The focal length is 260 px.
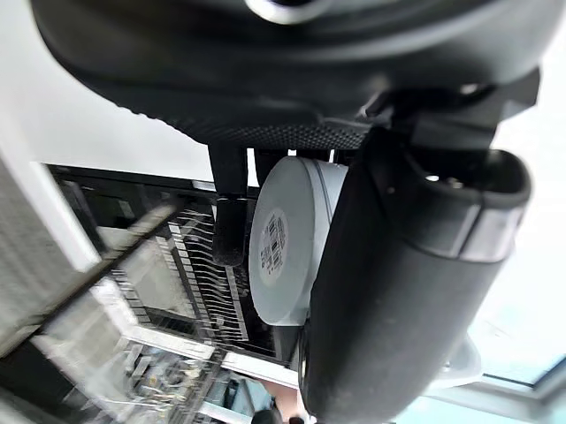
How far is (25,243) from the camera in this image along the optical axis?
25.74 inches

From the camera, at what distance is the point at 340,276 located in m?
0.06

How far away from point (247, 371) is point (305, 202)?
3.066 feet

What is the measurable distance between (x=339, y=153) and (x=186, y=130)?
0.191 ft

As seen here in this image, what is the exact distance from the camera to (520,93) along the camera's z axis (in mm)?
46

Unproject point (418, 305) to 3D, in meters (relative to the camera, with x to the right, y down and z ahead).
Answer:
(0.022, 0.014, 0.047)

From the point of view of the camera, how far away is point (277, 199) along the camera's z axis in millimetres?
105

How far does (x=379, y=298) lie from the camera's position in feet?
0.16

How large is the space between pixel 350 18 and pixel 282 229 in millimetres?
70

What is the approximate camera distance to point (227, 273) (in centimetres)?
61.3

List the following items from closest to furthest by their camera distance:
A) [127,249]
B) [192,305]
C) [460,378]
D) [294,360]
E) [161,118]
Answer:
[161,118]
[294,360]
[460,378]
[127,249]
[192,305]

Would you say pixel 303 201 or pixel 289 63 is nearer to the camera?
pixel 289 63

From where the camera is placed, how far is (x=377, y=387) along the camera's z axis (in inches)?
2.38

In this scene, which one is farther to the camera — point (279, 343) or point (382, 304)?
point (279, 343)

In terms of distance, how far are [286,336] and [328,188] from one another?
58 mm

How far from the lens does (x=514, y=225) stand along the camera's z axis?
0.04 m

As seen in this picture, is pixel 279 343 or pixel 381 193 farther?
pixel 279 343

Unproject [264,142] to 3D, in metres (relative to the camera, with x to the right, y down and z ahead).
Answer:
(-0.010, -0.027, 0.088)

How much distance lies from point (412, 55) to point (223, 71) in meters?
0.03

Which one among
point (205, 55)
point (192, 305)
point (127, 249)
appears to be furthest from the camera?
point (192, 305)

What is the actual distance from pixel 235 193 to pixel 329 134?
78mm

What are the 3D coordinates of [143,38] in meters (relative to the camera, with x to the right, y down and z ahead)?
(-0.022, -0.027, 0.038)

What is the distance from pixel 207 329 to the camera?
2.484 feet
